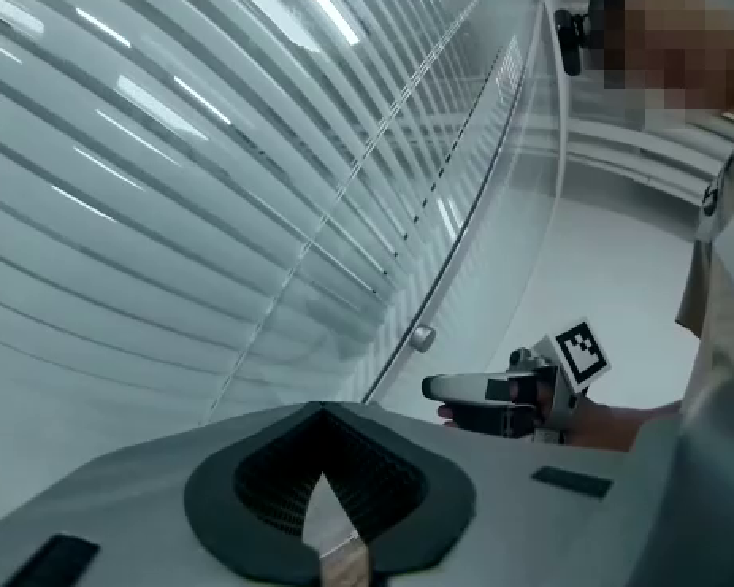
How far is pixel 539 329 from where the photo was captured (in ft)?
4.076

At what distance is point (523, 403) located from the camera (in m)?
0.229

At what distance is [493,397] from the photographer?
0.226 metres

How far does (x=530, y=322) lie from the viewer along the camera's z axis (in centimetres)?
126.2
